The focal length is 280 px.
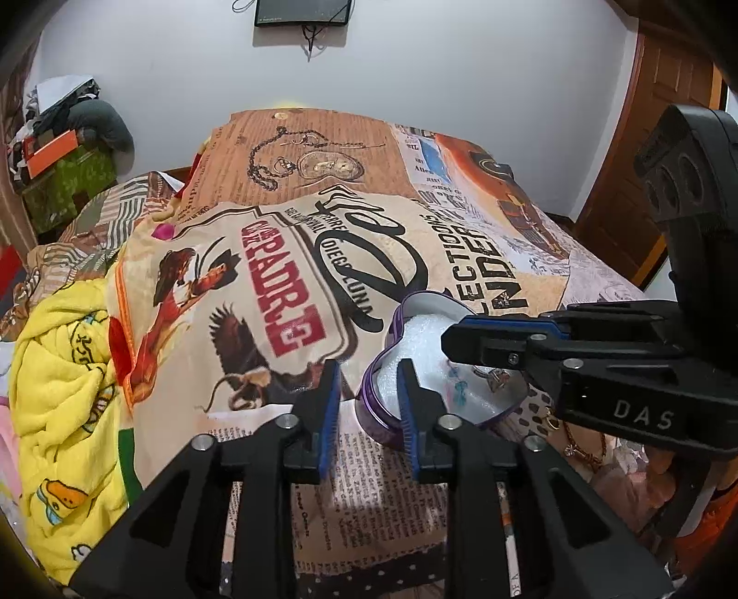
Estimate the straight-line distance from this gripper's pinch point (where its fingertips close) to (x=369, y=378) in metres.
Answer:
0.01

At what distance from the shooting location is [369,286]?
215 mm

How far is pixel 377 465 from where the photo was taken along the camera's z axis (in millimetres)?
134

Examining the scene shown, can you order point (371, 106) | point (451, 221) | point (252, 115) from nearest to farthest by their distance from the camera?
point (451, 221) → point (252, 115) → point (371, 106)

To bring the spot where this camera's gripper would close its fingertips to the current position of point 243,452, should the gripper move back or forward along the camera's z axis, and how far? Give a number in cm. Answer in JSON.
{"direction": "back", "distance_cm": 6.4}

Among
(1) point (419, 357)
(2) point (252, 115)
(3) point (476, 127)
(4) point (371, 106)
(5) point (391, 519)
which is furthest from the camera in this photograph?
(3) point (476, 127)

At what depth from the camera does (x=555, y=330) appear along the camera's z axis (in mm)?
111

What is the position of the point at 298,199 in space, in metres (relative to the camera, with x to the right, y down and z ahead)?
(-0.106, -0.144, 0.393)

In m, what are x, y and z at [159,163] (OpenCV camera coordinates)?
(-1.112, -0.706, 1.062)

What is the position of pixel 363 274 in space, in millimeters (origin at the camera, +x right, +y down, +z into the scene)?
(-5, -17, 220)

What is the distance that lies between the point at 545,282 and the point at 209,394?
1.074 ft

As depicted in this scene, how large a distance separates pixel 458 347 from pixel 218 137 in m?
0.58

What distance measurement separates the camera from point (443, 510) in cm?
11.5

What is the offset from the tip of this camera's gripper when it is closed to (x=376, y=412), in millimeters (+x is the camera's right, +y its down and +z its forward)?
(3, 22, 1)

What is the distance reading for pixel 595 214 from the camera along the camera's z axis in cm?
155.6

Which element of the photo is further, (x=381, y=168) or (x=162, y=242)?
(x=381, y=168)

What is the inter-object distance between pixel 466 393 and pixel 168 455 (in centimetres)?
22.6

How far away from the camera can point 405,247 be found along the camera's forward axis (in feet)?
0.82

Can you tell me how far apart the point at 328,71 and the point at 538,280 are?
4.234 ft

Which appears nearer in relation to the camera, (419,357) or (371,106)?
(419,357)

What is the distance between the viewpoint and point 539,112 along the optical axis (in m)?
1.20

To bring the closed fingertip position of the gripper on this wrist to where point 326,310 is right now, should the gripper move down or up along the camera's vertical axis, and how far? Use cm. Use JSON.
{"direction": "up", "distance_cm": 2.5}

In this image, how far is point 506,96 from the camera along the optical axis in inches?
44.76

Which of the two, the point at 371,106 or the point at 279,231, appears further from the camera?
the point at 371,106

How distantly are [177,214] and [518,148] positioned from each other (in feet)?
5.80

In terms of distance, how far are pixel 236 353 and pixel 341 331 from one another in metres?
0.07

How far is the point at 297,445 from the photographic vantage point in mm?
72
